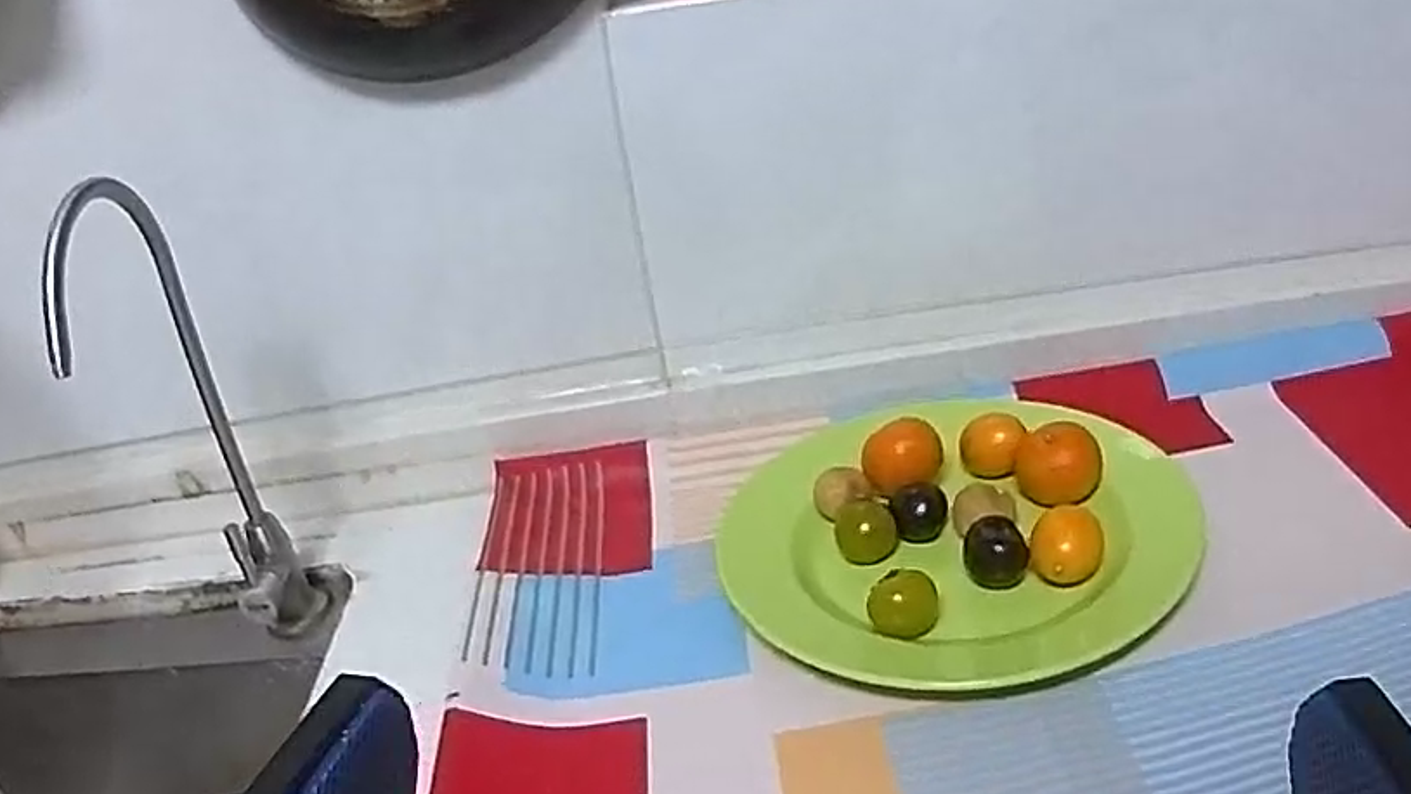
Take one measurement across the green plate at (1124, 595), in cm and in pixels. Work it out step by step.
Physical size ≈ 21.7 cm
Edges: (715, 575), (1204, 521)
Apparent size = √((1204 − 715)² + (575 − 521)²) = 492 px
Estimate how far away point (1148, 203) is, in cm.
57.6
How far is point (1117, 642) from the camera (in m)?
0.391
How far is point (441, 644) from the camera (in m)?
0.456
